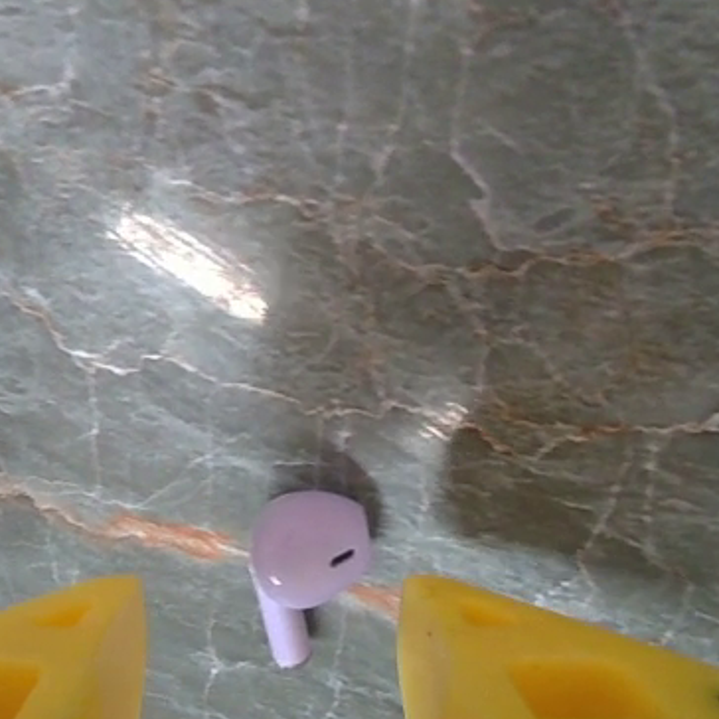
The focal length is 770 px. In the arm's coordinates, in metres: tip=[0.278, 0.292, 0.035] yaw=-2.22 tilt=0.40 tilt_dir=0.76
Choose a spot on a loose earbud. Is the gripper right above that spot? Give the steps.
Loose earbud: at (307, 559)
Spot straight below the gripper: (294, 569)
Error right in the picture ≈ 0.001 m
Error up in the picture ≈ 0.002 m
Picture right, in the arm's axes = (cos(yaw), sin(yaw)) = (cos(-2.22), sin(-2.22)) = (-0.605, -0.797)
Picture up, in the arm's axes = (-sin(yaw), cos(yaw)) = (0.797, -0.605)
Move = error right · picture right + error up · picture up = 0.001 · (-0.605, -0.797) + 0.002 · (0.797, -0.605) = (0.001, -0.002) m
Target = tip + move = (0.278, 0.292) + (0.001, -0.002) = (0.279, 0.290) m
Length of the move = √(0.001² + (-0.002)²) = 0.002 m
Lined up (within 0.02 m)? 0.002 < 0.02, so yes
